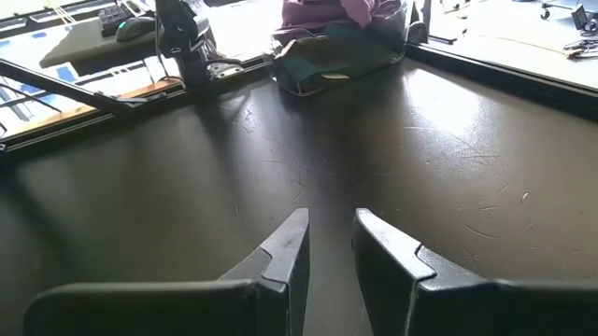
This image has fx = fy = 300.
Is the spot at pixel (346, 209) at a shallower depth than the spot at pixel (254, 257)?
No
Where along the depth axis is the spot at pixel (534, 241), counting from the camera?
23.1 centimetres
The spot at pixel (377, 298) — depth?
8.0 centimetres
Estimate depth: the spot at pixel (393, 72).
52.2 centimetres
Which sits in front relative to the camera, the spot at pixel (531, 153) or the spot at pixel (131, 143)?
The spot at pixel (531, 153)
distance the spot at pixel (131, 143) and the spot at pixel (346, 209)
36.2 centimetres
